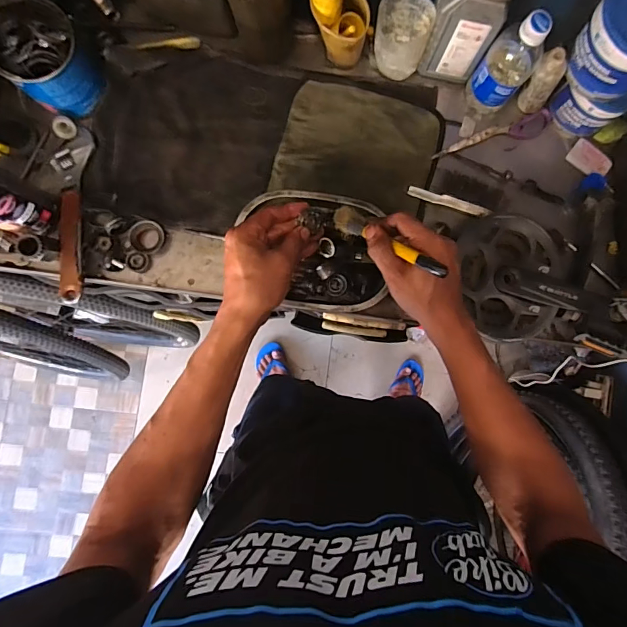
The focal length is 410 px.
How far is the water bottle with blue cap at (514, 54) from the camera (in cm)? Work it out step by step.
Opposite edges: (545, 9), (475, 111)
Physical size: about 16.3 cm
Size in the image = sqrt((545 - 475)^2 + (111 - 9)^2) = 124 px
Distance = focal length * physical size / size in the image = 410 * 16.3 / 124 = 53.9 cm
